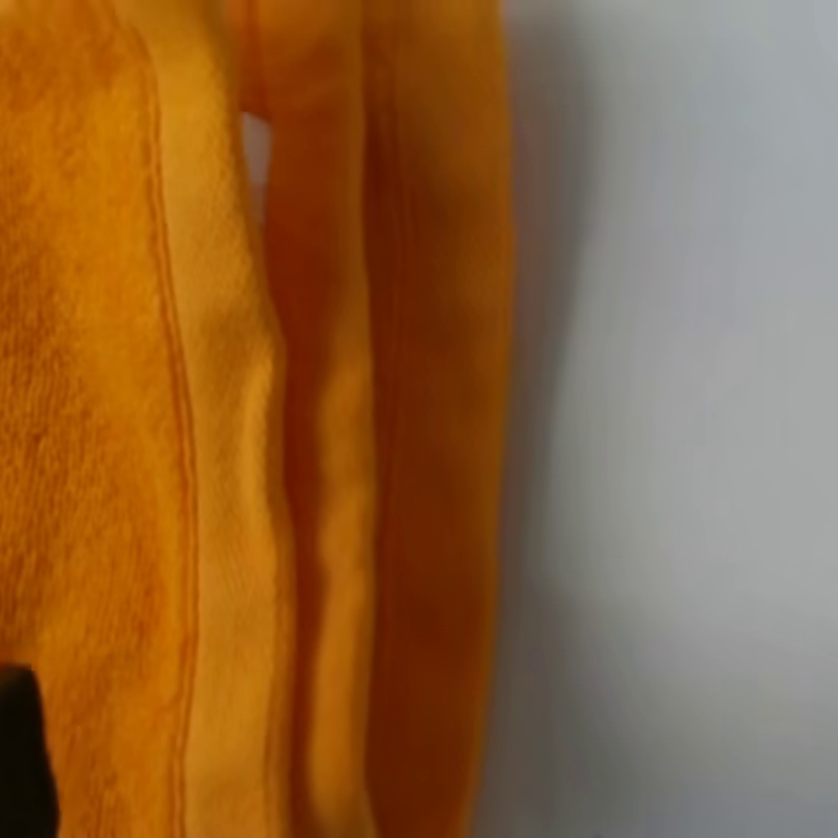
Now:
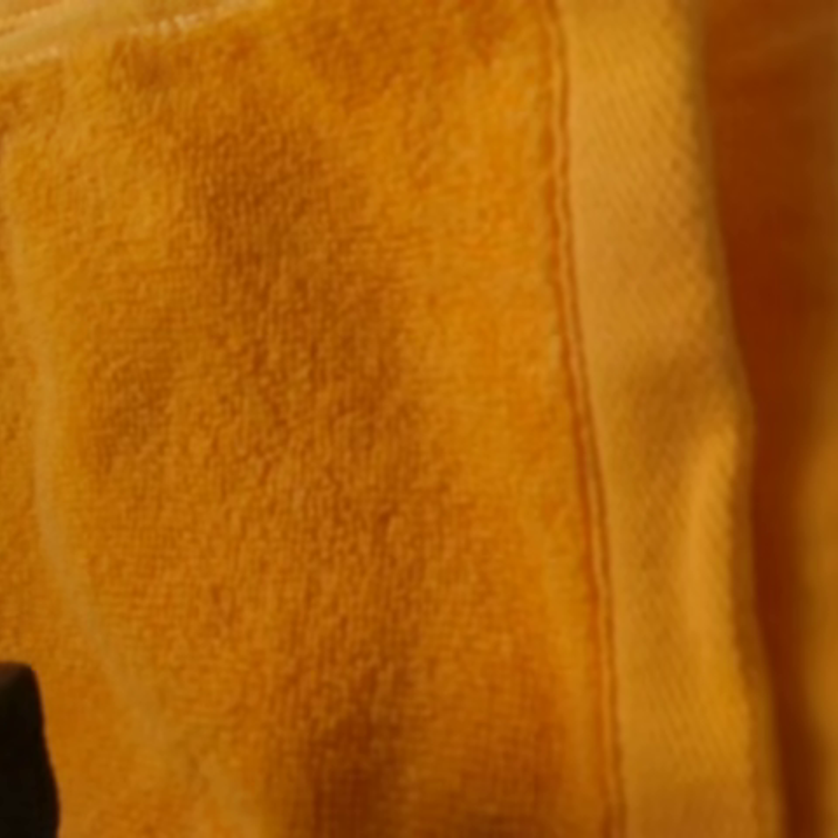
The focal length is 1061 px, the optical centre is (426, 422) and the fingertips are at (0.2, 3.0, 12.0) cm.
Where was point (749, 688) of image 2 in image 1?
[277, 536]
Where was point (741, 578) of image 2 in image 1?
[272, 462]
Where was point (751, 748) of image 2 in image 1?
[276, 576]
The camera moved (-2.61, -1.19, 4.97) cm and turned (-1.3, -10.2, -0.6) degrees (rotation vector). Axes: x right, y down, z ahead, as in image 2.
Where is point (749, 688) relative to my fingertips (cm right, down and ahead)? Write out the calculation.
Same point in image 1: (277, 536)
Lens distortion: small
With the camera's turn undone = (277, 536) rotated by (1.3, 10.2, 0.6) degrees = (466, 510)
Parallax in x = 466 - 749 = -283 px
Pixels from centre = 466 - 426 = 40 px
Depth = (focal length · move right - pixels from centre · move ahead) / parallax = (1061 · (-2.61) - 40 · 4.97) / (-283) = (-2769.21 - 198.8) / (-283) = -2968.01 / (-283) = 10.5 cm
Right of the camera = (x - centre x) · depth / focal length = (749 - 426) · 10.5 / 1061 = 3.2 cm
Down from the camera = (y - centre y) · depth / focal length = (688 - 422) · 10.5 / 1061 = 2.6 cm
Offset = (right, down, depth) - fingertips = (3.2, 2.6, 10.5) - (0.2, 3.0, 12.0) = (3.0, -0.4, -1.5) cm
Would closing now pinch that exact spot? maybe
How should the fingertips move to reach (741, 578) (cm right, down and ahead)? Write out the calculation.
Same point in image 1: (272, 462)
Lens distortion: small
With the camera's turn undone = (272, 462) rotated by (1.3, 10.2, 0.6) degrees = (462, 437)
Parallax in x = 462 - 741 = -279 px
Pixels from centre = 462 - 426 = 36 px
Depth = (focal length · move right - pixels from centre · move ahead) / parallax = (1061 · (-2.61) - 36 · 4.97) / (-279) = (-2769.21 - 178.92) / (-279) = -2948.13 / (-279) = 10.6 cm
Right of the camera = (x - centre x) · depth / focal length = (741 - 426) · 10.6 / 1061 = 3.1 cm
Down from the camera = (y - centre y) · depth / focal length = (578 - 422) · 10.6 / 1061 = 1.6 cm
Offset = (right, down, depth) - fingertips = (3.1, 1.6, 10.6) - (0.2, 3.0, 12.0) = (2.9, -1.4, -1.4) cm
Would closing now pinch that exact spot? no
